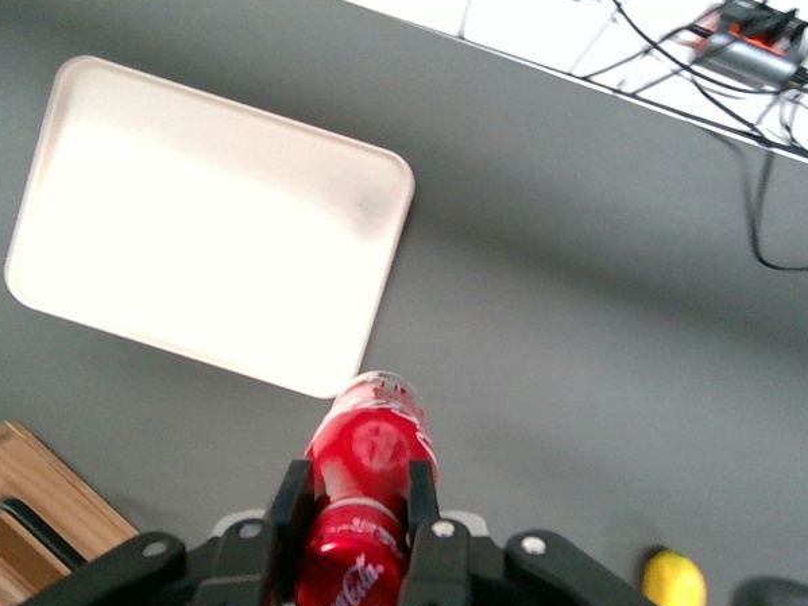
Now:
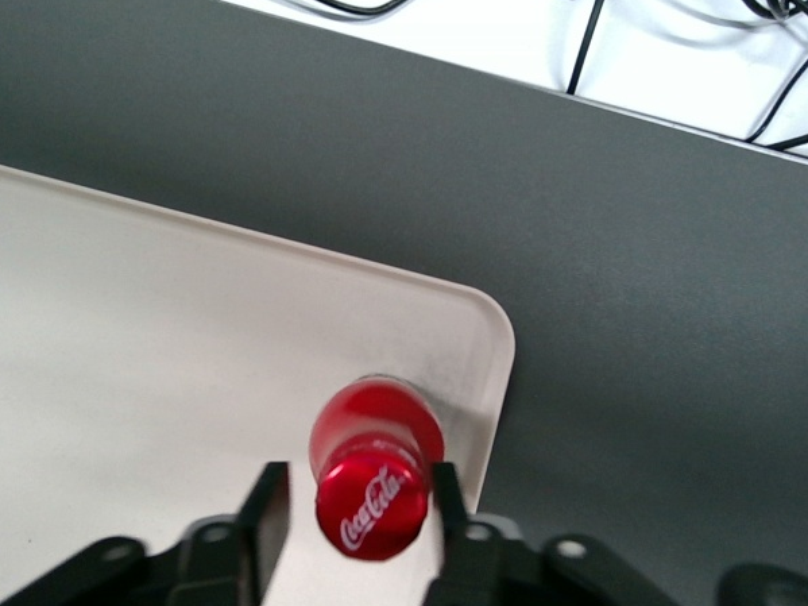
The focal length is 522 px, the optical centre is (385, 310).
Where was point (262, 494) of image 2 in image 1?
on the gripper
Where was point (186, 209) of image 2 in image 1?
[229, 97]
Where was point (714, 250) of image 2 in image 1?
[537, 138]
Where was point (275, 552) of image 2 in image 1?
on the gripper
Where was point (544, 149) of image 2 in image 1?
[441, 71]
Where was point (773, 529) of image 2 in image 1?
[552, 299]
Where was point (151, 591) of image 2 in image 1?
on the gripper
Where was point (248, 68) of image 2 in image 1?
[267, 10]
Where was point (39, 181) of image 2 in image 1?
[143, 75]
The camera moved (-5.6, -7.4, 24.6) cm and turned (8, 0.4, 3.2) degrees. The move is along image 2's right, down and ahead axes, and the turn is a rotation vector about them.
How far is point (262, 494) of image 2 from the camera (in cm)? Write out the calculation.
Same point in image 1: it moves with the camera, so can't triangulate
Estimated depth ~ 12.8 cm
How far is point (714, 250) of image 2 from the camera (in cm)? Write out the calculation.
Same point in image 1: (537, 138)
Lens distortion: small
Corrected for the turn = (537, 138) rotated by (-8, -0.4, -3.2) degrees = (520, 208)
Shift in x = 520 - 714 = -194 px
Pixels from centre = 520 - 385 = 135 px
Depth = (focal length * move right - pixels from centre * move ahead) / shift = (522 * (-5.6) - 135 * 24.6) / (-194) = (-2923.2 - 3321) / (-194) = -6244.2 / (-194) = 32.2 cm
